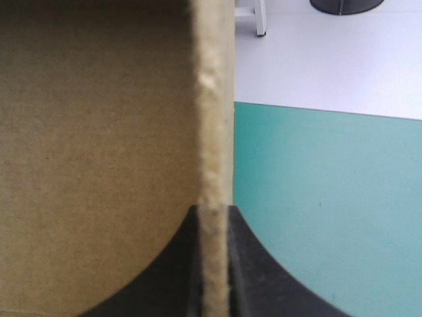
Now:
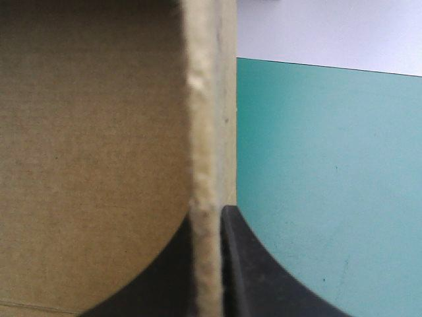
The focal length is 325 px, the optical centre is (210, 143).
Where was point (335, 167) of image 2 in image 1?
[319, 203]
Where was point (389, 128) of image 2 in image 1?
[366, 166]
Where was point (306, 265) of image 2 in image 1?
hidden
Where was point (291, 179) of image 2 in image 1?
[278, 216]
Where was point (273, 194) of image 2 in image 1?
[261, 231]
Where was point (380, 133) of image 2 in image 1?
[358, 170]
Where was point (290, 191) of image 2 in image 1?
[277, 227]
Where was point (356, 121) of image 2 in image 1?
[336, 159]
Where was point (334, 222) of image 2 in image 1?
[319, 258]
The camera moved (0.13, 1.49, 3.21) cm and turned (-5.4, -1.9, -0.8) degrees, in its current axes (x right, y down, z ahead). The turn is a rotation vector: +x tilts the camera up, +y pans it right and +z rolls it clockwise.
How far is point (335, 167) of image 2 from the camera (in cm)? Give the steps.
Match in image 1: (319, 203)
Lens distortion: small
With the camera's turn undone = (319, 203) rotated by (5.4, 1.9, 0.8) degrees = (329, 174)
Parallax in y = 174 - 167 = 7 px, too small to triangulate
Estimated depth ~ 51.8 cm
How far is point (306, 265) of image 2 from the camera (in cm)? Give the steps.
Match in image 1: hidden, so can't triangulate
Estimated depth ~ 45.1 cm
